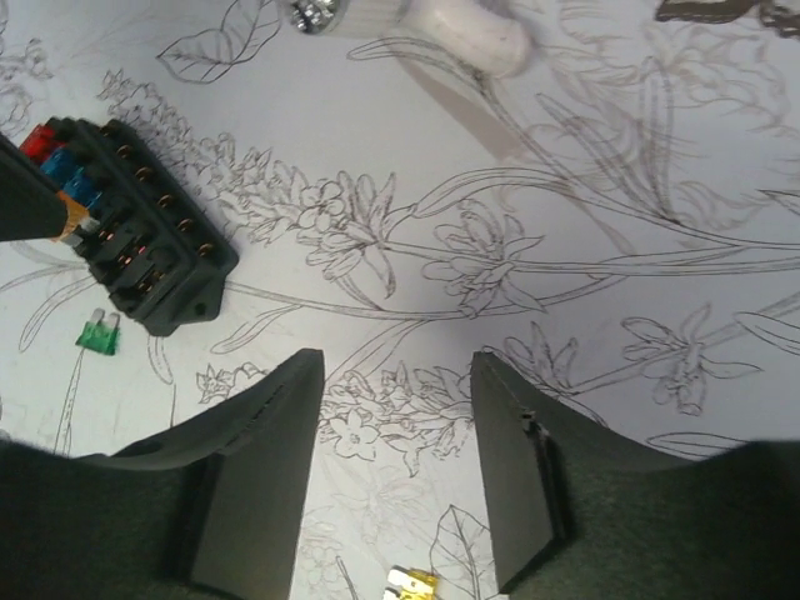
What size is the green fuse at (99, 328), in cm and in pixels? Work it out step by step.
Real size ≈ 1.8 cm
Edges: (94, 350), (104, 313)
Apparent size = sqrt((104 - 94)^2 + (350 - 313)^2) = 38 px
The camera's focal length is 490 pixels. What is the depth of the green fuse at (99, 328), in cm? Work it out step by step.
Depth = focal length * real size / apparent size = 490 * 1.8 / 38 = 23.2 cm
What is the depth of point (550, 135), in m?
0.188
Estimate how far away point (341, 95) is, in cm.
20.9
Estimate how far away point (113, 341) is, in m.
0.228
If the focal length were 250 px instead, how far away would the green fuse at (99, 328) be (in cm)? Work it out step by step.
Depth = focal length * real size / apparent size = 250 * 1.8 / 38 = 11.8 cm
